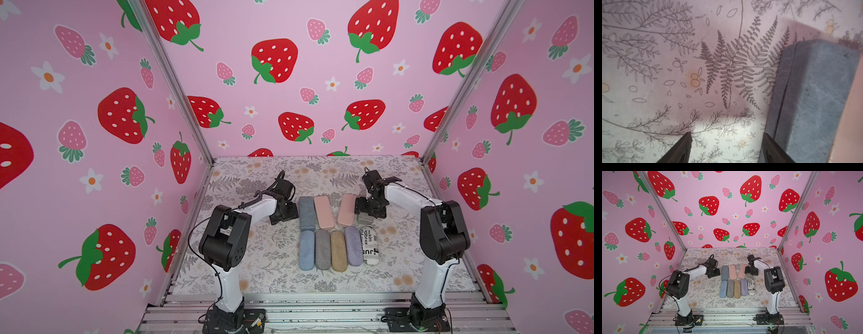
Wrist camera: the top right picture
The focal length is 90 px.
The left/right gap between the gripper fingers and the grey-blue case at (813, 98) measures eight centimetres right.
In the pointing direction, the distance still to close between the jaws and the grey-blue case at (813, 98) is one centimetre.
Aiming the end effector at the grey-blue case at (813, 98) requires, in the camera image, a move up.
